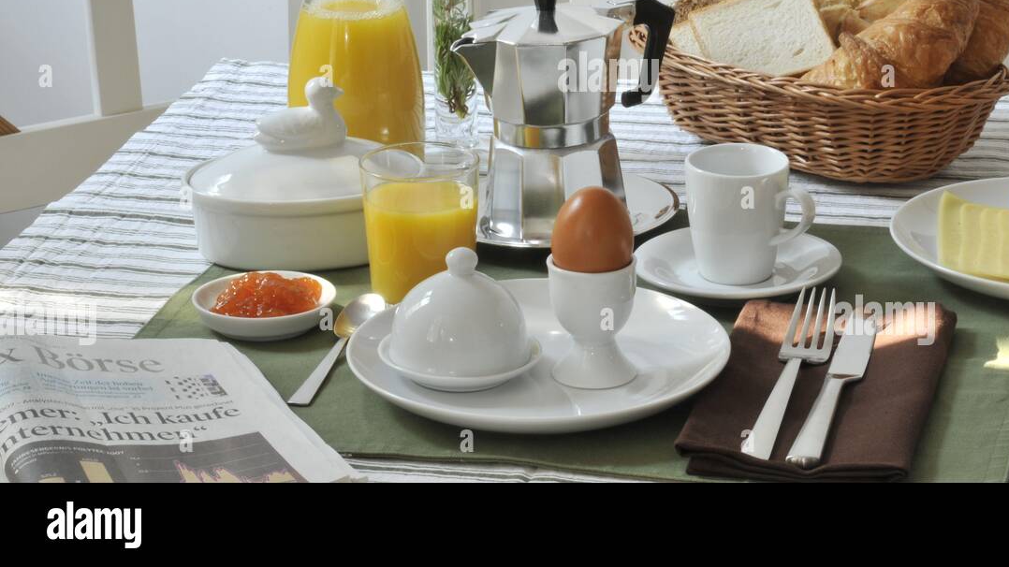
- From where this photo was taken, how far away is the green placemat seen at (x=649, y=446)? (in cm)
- roughly 108.3 centimetres
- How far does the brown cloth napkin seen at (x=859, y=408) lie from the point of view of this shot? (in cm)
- roughly 111.3 centimetres
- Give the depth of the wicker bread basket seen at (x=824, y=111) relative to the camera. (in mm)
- roughly 1435 millimetres
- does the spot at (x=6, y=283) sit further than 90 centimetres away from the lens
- yes
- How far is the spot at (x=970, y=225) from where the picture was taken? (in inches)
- roughly 52.7 inches
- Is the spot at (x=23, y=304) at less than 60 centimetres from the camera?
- no
